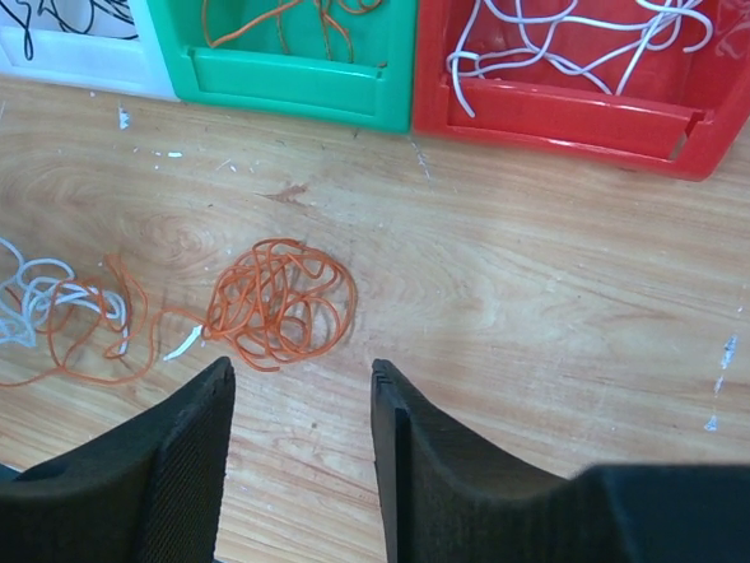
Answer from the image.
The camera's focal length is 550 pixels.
Tell me how far into the scene the red bin located at (662, 128) sits, measured from the camera. Report lengths in meters.
0.205 meters
Is the red bin located at (662, 128) on the gripper's right or left side?
right
